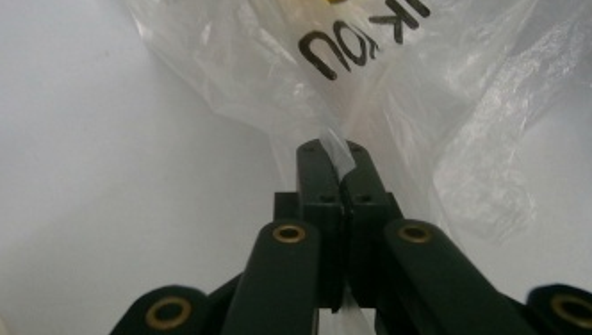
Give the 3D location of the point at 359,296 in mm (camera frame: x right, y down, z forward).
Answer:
(13, 27, 82)

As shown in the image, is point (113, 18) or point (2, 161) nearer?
point (2, 161)

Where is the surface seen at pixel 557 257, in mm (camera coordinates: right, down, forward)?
(146, 50, 220)

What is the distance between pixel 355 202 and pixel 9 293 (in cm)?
15.9

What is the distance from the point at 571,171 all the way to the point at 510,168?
44mm

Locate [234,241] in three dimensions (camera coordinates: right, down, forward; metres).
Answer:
(-0.030, 0.036, 0.190)

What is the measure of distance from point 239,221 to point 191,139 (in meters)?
0.05

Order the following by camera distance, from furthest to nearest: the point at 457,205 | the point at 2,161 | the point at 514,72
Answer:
the point at 514,72, the point at 457,205, the point at 2,161

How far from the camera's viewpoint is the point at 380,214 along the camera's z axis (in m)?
0.08

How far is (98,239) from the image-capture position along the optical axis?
0.583 feet

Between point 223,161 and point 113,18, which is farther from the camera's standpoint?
point 113,18

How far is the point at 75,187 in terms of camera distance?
186mm

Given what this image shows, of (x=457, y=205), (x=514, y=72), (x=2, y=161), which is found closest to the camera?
(x=2, y=161)

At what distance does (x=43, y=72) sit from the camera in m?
0.21

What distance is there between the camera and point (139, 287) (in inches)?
6.76

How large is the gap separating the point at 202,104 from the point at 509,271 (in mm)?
192

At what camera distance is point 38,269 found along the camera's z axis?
16.7 cm

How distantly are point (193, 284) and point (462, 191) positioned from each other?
15.9 centimetres

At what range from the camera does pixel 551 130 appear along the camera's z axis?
266 mm

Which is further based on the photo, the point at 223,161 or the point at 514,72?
the point at 514,72

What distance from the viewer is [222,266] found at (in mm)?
183

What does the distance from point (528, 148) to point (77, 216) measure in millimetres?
269

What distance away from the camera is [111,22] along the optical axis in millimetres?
236
